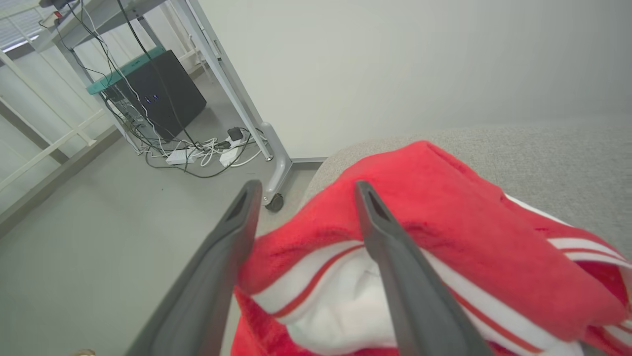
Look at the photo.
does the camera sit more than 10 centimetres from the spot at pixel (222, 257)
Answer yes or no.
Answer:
no
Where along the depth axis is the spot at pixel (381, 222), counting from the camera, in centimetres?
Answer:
about 8.1 centimetres
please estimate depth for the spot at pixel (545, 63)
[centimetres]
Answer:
about 44.7 centimetres
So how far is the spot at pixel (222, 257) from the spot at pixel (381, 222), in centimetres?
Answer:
about 5.2 centimetres
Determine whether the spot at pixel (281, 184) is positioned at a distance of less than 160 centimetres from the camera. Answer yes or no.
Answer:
yes
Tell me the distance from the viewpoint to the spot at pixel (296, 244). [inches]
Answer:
about 3.7 inches
